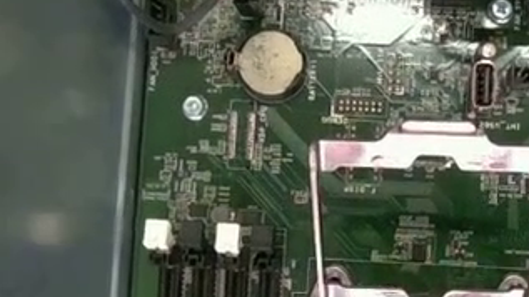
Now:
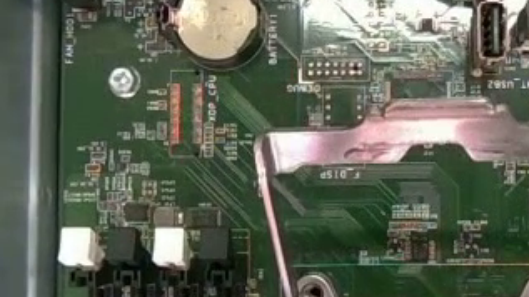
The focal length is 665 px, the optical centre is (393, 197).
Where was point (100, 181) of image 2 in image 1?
[171, 184]
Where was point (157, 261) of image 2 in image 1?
[217, 248]
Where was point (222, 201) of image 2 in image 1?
[266, 205]
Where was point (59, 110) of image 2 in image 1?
[141, 127]
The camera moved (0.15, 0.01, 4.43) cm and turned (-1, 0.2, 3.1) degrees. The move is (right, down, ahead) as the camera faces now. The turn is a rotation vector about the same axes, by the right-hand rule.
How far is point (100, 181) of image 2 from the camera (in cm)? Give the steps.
Match in image 1: (171, 184)
Lens distortion: small
Without the rotation = (171, 184) rotated by (1, -0.2, -3.1) degrees = (168, 184)
Disparity in x = 168 - 100 = 68 px
Pixels from centre = 168 - 393 = -225 px
Depth = (focal length * move right - pixels from centre * move ahead) / disparity = (665 * 0.15 - (-225) * 4.43) / 68 = (99.75 - (-996.75)) / 68 = 1096.5 / 68 = 16.1 cm
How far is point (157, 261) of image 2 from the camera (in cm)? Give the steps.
Match in image 1: (217, 248)
Lens distortion: small
Without the rotation = (217, 248) rotated by (1, -0.2, -3.1) degrees = (217, 246)
Disparity in x = 217 - 157 = 60 px
Pixels from centre = 217 - 393 = -176 px
Depth = (focal length * move right - pixels from centre * move ahead) / disparity = (665 * 0.15 - (-176) * 4.43) / 60 = (99.75 - (-779.68)) / 60 = 879.43 / 60 = 14.7 cm
